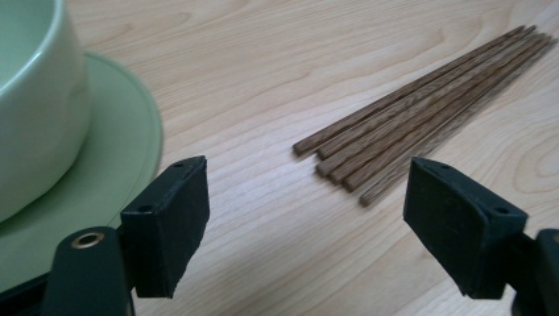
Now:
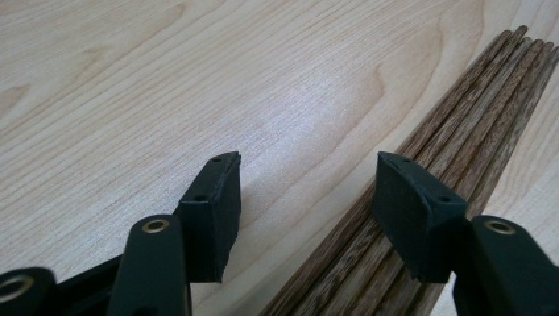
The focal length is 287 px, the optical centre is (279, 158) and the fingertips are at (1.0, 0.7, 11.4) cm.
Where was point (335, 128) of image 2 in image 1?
[403, 52]
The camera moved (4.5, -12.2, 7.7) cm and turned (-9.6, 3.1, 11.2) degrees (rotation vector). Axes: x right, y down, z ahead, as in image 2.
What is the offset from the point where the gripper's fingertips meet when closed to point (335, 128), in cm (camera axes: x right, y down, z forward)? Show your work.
In image 1: (403, 52)
Lens distortion: small
With the camera's turn undone = (403, 52) rotated by (9.6, -3.1, -11.2) degrees = (366, -27)
Parallax in y = -27 - 128 = -155 px
Pixels from centre = -27 - 158 = -185 px
Depth = (focal length * move down - pixels from centre * move ahead) / parallax = (287 * (-12.2) - (-185) * 7.7) / (-155) = (-3501.4 - (-1424.5)) / (-155) = -2076.9 / (-155) = 13.4 cm
Right of the camera = (x - centre x) * depth / focal length = (335 - 279) * 13.4 / 287 = 2.6 cm
Down from the camera = (y - centre y) * depth / focal length = (128 - 158) * 13.4 / 287 = -1.4 cm
From the fingertips = (right, down, depth) - fingertips = (2.6, -1.4, 13.4) - (1.0, 0.7, 11.4) = (1.6, -2.1, 2.0) cm
Between the fingers? no
